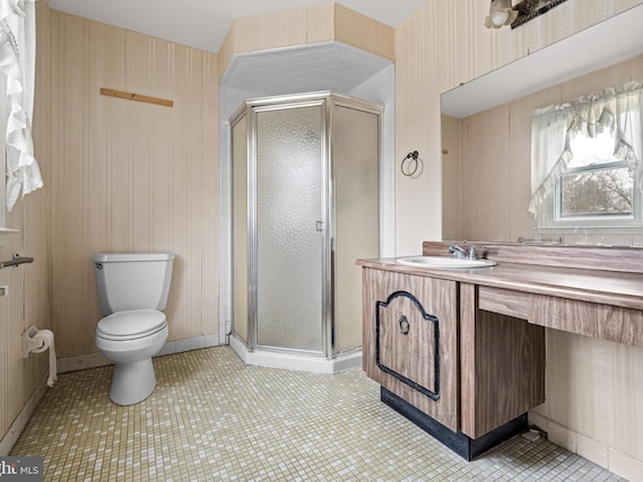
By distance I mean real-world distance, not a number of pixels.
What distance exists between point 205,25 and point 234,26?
0.24 metres

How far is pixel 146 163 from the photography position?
2.41 m

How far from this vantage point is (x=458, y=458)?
1316 mm

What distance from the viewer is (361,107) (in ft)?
7.51

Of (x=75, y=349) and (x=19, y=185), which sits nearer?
(x=19, y=185)

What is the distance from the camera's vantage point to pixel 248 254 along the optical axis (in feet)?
7.70

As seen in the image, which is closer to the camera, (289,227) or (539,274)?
(539,274)

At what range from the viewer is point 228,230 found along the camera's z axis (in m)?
2.69

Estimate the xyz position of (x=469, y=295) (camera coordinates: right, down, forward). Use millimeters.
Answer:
(550, 201, 1176)

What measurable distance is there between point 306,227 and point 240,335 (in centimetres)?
104

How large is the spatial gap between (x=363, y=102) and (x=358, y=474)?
2179 mm

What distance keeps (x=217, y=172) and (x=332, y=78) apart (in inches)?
47.3

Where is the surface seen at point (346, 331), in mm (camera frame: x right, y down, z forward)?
(178, 638, 2255)

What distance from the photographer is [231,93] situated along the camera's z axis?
2.71 meters

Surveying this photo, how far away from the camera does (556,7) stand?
53.8 inches

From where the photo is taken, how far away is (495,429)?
54.3 inches

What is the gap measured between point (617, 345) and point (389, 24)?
2.29m

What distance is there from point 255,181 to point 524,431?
2.11 m

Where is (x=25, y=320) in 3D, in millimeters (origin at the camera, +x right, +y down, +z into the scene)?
(-1479, 396, 1627)

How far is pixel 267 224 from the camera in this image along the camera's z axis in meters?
2.30

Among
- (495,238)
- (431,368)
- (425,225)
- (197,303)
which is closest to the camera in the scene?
(431,368)

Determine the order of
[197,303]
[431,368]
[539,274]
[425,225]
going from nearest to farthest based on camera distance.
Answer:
[539,274] < [431,368] < [425,225] < [197,303]

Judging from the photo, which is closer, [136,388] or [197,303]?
[136,388]
